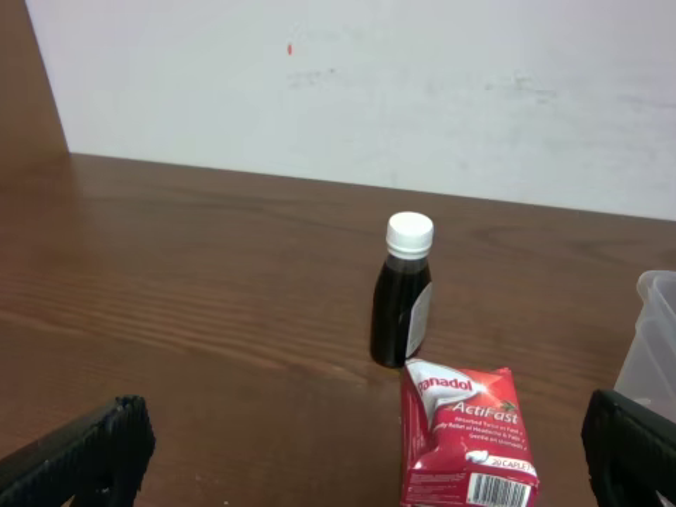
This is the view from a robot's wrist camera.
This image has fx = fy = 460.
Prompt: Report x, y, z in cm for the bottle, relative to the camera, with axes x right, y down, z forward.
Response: 3.0, 2.8, 31.1

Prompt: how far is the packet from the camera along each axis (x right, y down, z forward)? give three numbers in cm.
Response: 5.8, 10.6, 23.7

